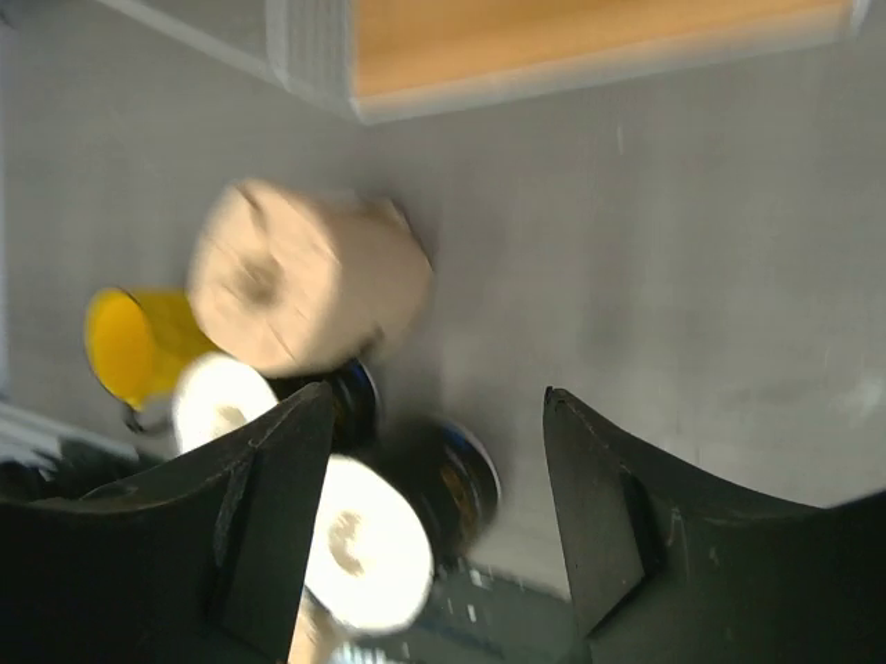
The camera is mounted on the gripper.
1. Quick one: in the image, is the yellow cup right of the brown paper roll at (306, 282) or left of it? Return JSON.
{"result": "left"}
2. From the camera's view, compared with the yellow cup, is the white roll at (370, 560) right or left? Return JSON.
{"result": "right"}
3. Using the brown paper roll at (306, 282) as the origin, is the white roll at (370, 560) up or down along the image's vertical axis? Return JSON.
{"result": "down"}
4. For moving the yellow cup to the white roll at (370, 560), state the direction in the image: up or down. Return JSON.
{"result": "down"}
